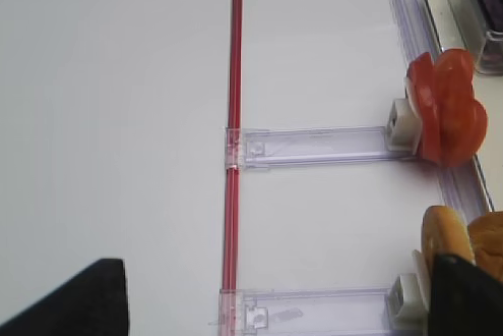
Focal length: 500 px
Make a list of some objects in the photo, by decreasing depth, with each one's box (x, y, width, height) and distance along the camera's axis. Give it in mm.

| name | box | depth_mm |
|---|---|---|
| red tomato slice | [407, 53, 34, 111] | 373 |
| red tomato slice | [440, 100, 48, 67] | 353 |
| bread bun | [422, 206, 52, 70] | 267 |

